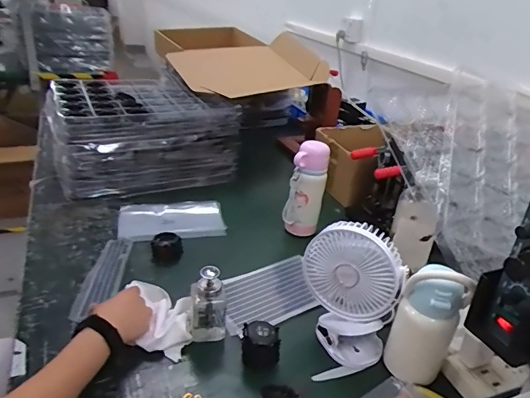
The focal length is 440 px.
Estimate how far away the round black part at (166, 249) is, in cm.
86.6
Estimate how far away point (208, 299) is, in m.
0.650
